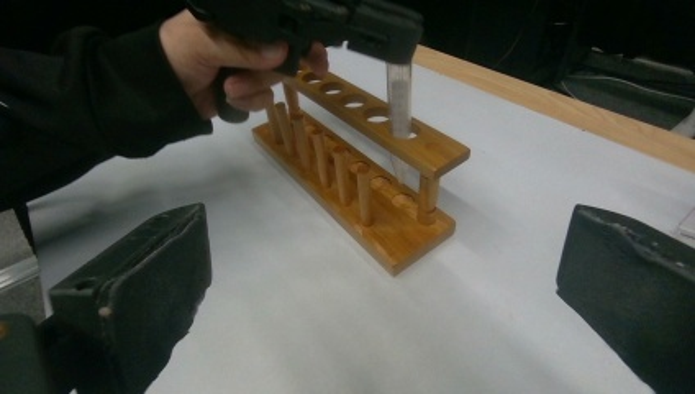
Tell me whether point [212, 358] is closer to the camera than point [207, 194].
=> yes
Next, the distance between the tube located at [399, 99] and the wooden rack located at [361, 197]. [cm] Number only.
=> 7.7
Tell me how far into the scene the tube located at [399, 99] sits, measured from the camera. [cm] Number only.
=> 23.7
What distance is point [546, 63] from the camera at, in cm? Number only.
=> 152.7
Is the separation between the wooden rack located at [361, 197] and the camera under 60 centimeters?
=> yes
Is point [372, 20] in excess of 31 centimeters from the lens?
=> no
